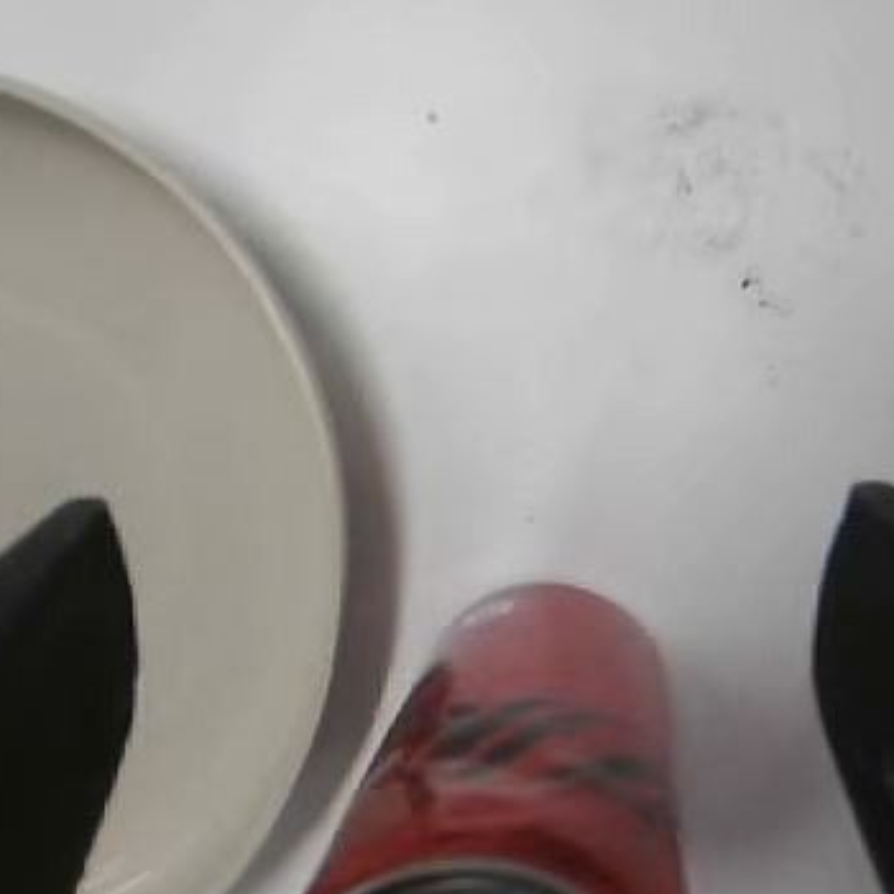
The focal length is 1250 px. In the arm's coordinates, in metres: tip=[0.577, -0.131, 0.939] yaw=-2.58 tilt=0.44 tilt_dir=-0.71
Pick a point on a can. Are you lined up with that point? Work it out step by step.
Can: pixel (507, 846)
Where the gripper would land: (571, 447)
Gap right in the picture ≈ -0.002 m
Gap up in the picture ≈ -0.038 m
Picture right, in the arm's axes = (cos(yaw), sin(yaw)) = (cos(-2.58), sin(-2.58)) = (-0.846, -0.533)
Picture up, in the arm's axes = (-sin(yaw), cos(yaw)) = (0.533, -0.846)
Move = gap right × picture right + gap up × picture up = -0.002 × (-0.846, -0.533) + (-0.038) × (0.533, -0.846) = (-0.019, 0.033) m
Target = tip + move = (0.577, -0.131) + (-0.019, 0.033) = (0.558, -0.098) m
Length of the move = √((-0.019)² + 0.033²) = 0.038 m
Lined up (within 0.02 m)? 0.038 ≥ 0.02, so no
